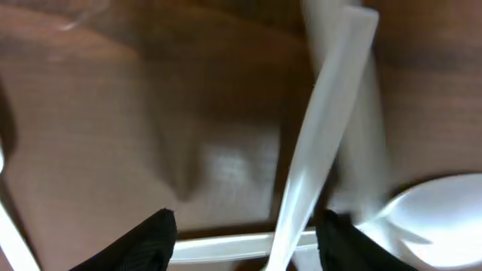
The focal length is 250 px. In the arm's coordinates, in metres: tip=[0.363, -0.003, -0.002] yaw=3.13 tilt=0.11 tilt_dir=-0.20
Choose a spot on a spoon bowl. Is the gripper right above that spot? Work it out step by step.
Spoon bowl: at (441, 211)
Going straight down, the gripper lands at: (242, 207)
Offset right in the picture ≈ 0.071 m
Offset up in the picture ≈ 0.011 m
Picture right, in the arm's axes = (cos(yaw), sin(yaw)) = (cos(3.13), sin(3.13)) = (-1.000, 0.012)
Picture up, in the arm's axes = (-sin(yaw), cos(yaw)) = (-0.012, -1.000)
Move = offset right × picture right + offset up × picture up = 0.071 × (-1.000, 0.012) + 0.011 × (-0.012, -1.000) = (-0.071, -0.010) m
Goal = tip + move = (0.363, -0.003) + (-0.071, -0.010) = (0.292, -0.013) m
Length of the move = √((-0.071)² + (-0.010)²) = 0.072 m
Lined up (within 0.02 m)? 0.072 ≥ 0.02, so no
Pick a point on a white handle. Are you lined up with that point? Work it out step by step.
White handle: at (324, 129)
Going straight down, the gripper lands at: (242, 207)
Offset right in the picture ≈ 0.028 m
Offset up in the picture ≈ 0.037 m
Picture right, in the arm's axes = (cos(yaw), sin(yaw)) = (cos(3.13), sin(3.13)) = (-1.000, 0.012)
Picture up, in the arm's axes = (-sin(yaw), cos(yaw)) = (-0.012, -1.000)
Move = offset right × picture right + offset up × picture up = 0.028 × (-1.000, 0.012) + 0.037 × (-0.012, -1.000) = (-0.028, -0.037) m
Goal = tip + move = (0.363, -0.003) + (-0.028, -0.037) = (0.335, -0.040) m
Length of the move = √((-0.028)² + (-0.037)²) = 0.046 m
Lined up (within 0.02 m)? 0.046 ≥ 0.02, so no
